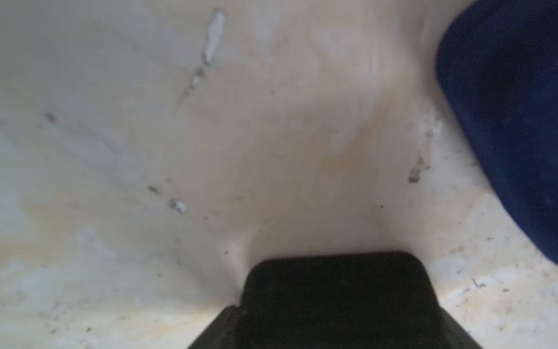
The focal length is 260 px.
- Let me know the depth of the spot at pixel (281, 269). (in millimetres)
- 83 millimetres
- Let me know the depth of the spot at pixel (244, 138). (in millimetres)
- 64 millimetres
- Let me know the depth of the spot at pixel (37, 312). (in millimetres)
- 109 millimetres
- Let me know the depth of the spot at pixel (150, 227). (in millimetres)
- 83 millimetres
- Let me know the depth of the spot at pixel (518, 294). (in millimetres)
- 88 millimetres
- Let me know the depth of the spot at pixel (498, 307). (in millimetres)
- 94 millimetres
